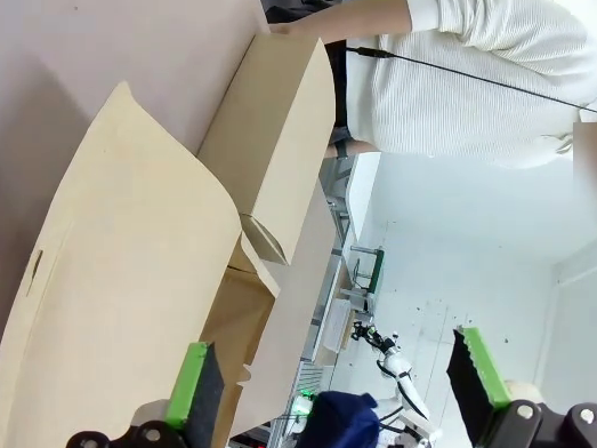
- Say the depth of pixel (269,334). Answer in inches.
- It's about 32.5 inches away.
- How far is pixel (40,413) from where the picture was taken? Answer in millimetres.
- 174 millimetres, roughly.
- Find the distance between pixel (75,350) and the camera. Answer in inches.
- It's about 7.9 inches away.
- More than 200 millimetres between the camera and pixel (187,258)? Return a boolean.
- true
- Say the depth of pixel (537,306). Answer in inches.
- It's roughly 129.8 inches from the lens.
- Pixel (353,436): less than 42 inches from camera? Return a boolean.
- true
